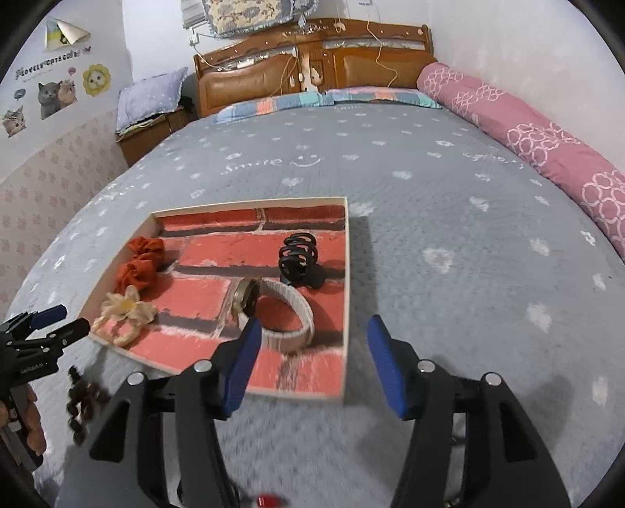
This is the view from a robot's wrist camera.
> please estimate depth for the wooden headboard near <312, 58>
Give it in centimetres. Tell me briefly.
Its depth is about 124.4 cm.
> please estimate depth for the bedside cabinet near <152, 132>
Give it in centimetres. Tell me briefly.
Its depth is about 132.2 cm.
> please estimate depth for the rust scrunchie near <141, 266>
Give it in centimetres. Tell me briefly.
Its depth is about 24.2 cm.
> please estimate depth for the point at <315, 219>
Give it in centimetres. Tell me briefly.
Its depth is about 32.4 cm.
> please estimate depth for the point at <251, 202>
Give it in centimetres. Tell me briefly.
Its depth is about 32.3 cm.
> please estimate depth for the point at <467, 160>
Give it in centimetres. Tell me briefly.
Its depth is about 45.0 cm.
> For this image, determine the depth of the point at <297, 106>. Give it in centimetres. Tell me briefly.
Around 111.7 cm.
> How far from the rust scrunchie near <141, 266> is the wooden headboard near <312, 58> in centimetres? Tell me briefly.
They're about 171.1 cm apart.
